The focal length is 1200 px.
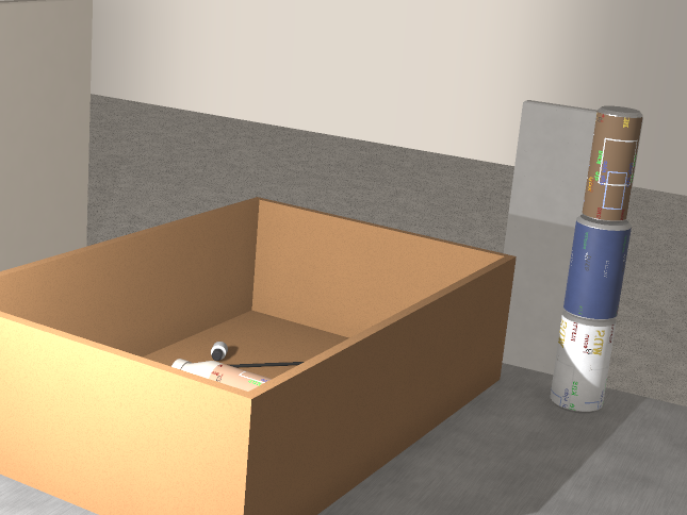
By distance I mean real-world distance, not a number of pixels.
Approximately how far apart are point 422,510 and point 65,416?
37.0cm

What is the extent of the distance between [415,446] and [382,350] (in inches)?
6.87

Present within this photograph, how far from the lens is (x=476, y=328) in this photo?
57.74 inches

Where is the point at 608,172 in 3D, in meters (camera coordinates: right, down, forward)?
(0.312, -0.100, 1.414)

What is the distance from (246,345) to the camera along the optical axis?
161.4 centimetres

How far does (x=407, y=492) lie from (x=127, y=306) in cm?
45.0

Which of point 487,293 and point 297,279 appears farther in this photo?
point 297,279

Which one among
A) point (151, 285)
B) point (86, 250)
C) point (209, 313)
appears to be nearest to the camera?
point (86, 250)

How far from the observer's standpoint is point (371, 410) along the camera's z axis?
1250 millimetres

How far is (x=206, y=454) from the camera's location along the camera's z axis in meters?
1.070

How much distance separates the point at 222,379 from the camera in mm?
1388

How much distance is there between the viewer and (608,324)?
4.814ft

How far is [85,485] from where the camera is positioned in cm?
115.6

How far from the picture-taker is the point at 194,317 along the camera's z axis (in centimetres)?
162.5

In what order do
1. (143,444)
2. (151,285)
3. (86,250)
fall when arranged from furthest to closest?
(151,285), (86,250), (143,444)

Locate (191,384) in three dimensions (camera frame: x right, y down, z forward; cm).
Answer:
(-13.5, 11.3, 106.1)

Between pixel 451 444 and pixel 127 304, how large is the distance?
437 mm

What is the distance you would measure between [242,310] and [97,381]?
2.024ft

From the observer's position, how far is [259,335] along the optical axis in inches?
65.08

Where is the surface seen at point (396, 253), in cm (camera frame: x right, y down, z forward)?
(7.1, -0.5, 160.9)

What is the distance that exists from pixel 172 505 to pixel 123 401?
10.6 cm
